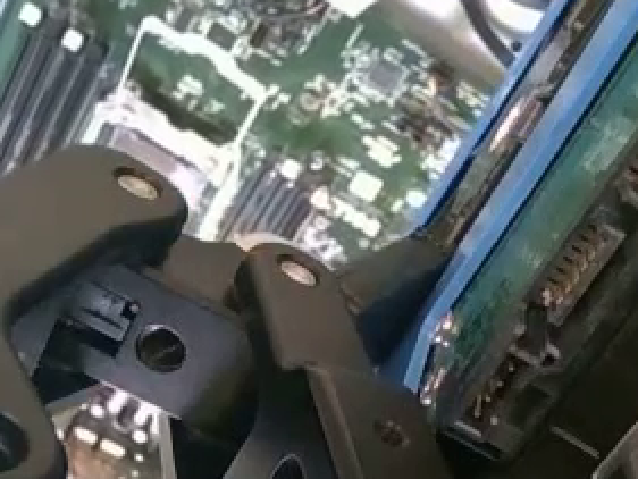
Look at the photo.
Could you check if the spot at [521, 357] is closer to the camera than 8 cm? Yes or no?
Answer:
No.
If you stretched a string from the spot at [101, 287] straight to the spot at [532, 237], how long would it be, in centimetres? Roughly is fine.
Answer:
5 cm.
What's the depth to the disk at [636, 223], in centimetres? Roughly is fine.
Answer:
11 cm.
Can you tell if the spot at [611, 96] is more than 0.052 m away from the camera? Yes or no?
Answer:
Yes.
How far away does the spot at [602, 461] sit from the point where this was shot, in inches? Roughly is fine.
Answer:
5 in.
